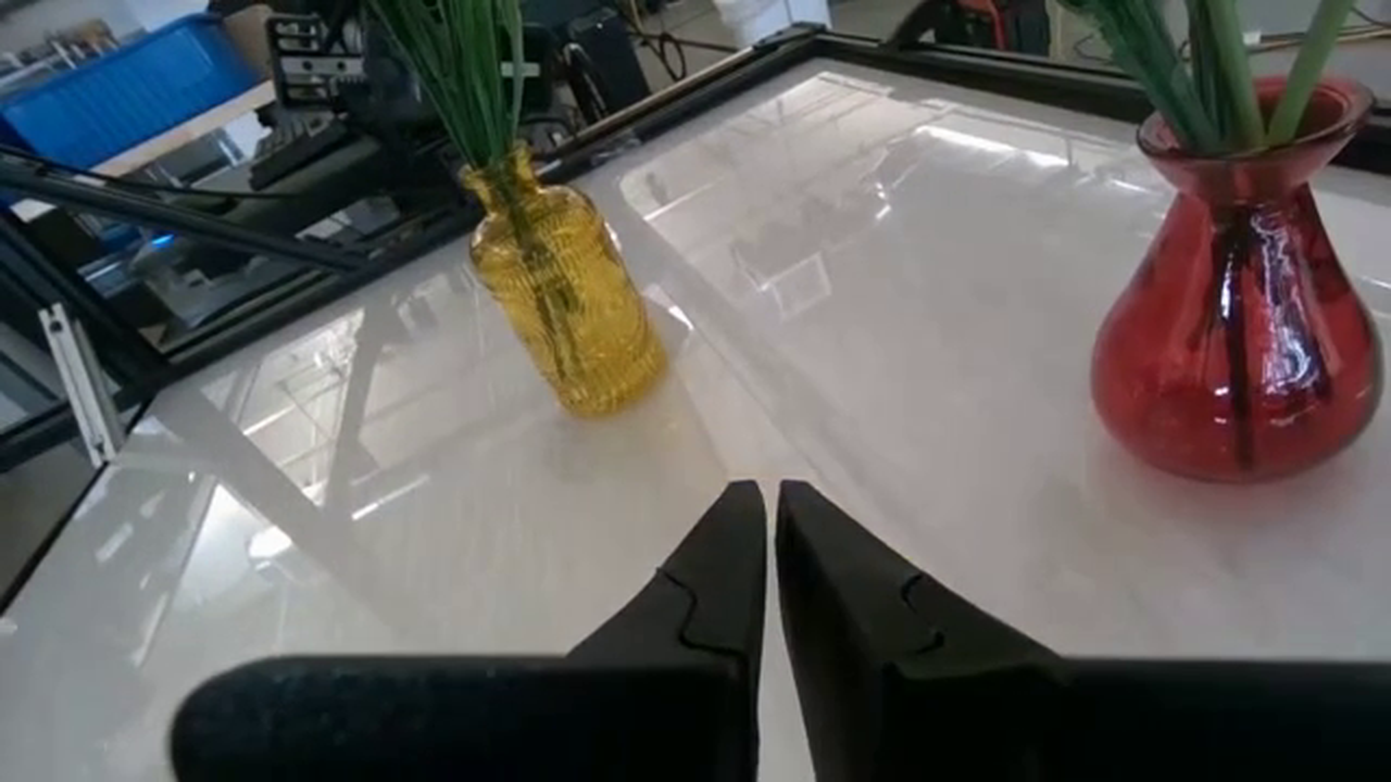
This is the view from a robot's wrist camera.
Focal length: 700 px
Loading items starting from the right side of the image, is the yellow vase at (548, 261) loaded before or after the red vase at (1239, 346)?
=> after
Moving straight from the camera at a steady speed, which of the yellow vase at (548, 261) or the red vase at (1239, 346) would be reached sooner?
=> the red vase
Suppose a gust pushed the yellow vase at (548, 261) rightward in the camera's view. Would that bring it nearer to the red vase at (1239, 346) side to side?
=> yes
